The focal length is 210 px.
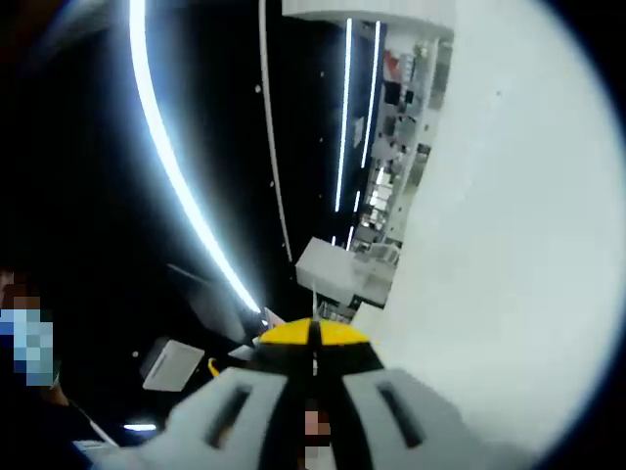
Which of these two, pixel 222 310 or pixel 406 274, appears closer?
pixel 406 274

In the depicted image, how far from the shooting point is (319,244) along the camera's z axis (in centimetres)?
526.2

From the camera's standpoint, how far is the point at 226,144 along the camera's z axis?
6.812 ft

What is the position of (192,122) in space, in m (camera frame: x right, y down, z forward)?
(-1.170, -1.066, 1.549)

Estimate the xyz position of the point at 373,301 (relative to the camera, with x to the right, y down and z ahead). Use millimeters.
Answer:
(1363, 1540, 4269)

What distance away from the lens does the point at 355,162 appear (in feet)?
17.911

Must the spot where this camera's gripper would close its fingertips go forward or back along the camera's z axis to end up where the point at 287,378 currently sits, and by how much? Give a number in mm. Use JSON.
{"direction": "back", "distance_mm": 66}

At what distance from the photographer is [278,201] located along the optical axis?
11.481ft

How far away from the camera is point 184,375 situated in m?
2.110

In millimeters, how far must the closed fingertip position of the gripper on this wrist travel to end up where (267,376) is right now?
74

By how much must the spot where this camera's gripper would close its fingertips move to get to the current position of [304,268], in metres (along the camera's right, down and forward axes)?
(-0.192, 0.842, 4.849)

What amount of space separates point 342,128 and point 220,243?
12.124 ft

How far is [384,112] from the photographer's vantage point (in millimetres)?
4189

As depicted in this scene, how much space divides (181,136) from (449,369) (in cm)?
221.9

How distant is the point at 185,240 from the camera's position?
2.109 meters

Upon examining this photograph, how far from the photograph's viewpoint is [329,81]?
125.58 inches

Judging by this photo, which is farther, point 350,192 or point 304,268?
point 350,192

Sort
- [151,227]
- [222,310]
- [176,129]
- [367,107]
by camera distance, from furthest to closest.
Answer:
1. [367,107]
2. [151,227]
3. [176,129]
4. [222,310]

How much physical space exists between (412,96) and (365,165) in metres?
2.404

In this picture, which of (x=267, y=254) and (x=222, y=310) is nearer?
(x=222, y=310)

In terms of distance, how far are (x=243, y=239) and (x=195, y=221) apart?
1214 millimetres

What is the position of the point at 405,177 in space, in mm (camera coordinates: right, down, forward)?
(1297, -755, 2582)

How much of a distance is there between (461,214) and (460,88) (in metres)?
0.402

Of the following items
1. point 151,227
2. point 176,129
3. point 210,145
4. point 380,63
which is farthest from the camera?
point 380,63

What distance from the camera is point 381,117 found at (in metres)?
4.314

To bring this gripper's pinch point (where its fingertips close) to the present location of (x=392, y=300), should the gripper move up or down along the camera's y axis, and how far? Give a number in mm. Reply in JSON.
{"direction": "down", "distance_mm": 164}

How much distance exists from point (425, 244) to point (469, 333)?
13.65 inches
